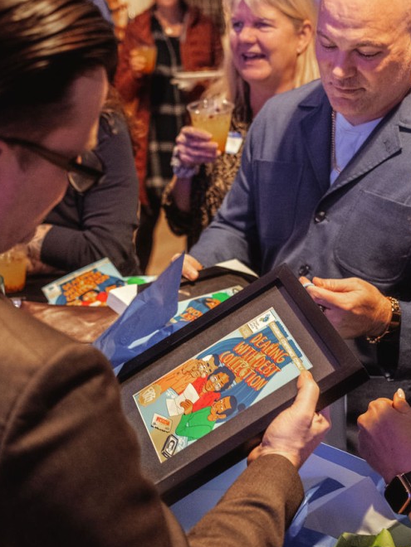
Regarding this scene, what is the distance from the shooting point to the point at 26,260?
2382 mm

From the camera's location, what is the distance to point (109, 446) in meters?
0.75

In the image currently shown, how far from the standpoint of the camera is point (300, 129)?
2.05m

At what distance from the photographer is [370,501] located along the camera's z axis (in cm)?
131

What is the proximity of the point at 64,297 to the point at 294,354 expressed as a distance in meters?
0.95

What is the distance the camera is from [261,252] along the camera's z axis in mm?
2210

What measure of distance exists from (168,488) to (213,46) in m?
4.38

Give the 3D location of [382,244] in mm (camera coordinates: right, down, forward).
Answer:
(416, -69, 1813)

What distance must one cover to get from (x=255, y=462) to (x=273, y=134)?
1214 millimetres

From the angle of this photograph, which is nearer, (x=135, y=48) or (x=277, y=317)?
(x=277, y=317)

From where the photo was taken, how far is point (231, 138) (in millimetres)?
2637

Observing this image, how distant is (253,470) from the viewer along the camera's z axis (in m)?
1.06

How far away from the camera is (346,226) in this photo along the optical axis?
6.11ft

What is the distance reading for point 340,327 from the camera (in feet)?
5.25

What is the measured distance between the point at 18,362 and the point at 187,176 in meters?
2.04

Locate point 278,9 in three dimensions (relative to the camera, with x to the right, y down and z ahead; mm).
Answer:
(242, -872, 2598)

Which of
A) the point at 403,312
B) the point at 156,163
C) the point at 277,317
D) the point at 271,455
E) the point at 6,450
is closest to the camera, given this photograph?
the point at 6,450

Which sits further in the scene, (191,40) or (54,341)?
(191,40)

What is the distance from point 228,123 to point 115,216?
477 mm

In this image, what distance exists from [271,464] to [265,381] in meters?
0.18

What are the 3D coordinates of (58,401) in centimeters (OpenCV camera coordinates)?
(-13, 12, 72)

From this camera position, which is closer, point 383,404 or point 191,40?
point 383,404

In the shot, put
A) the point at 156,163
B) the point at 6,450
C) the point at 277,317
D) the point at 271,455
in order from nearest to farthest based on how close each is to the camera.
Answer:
1. the point at 6,450
2. the point at 271,455
3. the point at 277,317
4. the point at 156,163
